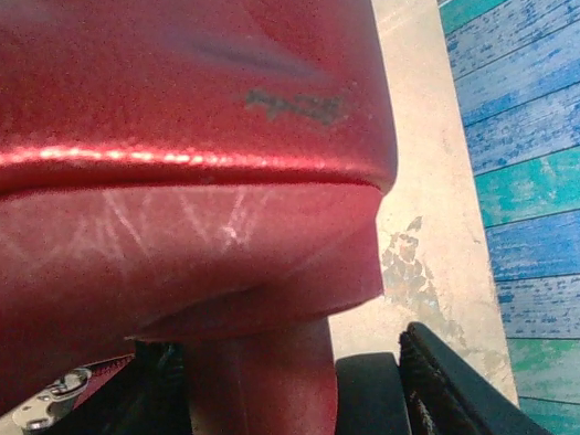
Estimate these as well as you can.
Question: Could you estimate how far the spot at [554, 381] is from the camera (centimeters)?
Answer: 57.6 cm

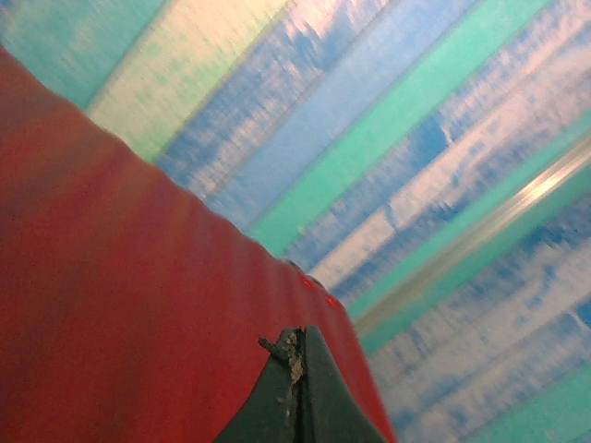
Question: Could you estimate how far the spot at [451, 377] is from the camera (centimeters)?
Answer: 74.8 cm

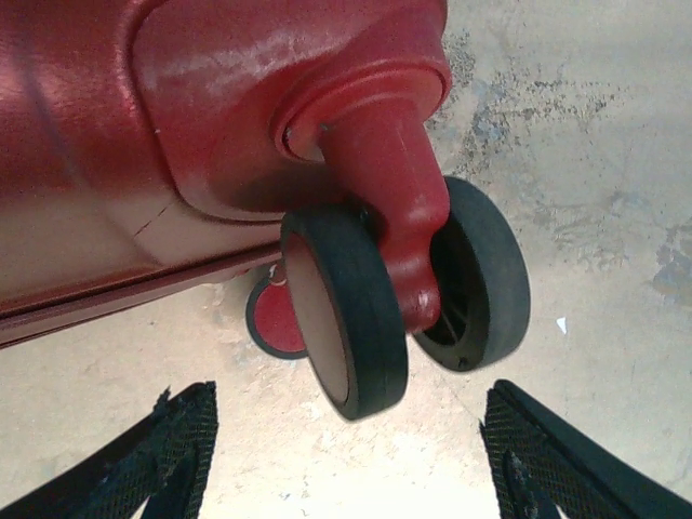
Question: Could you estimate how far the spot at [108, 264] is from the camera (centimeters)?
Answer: 12.3 cm

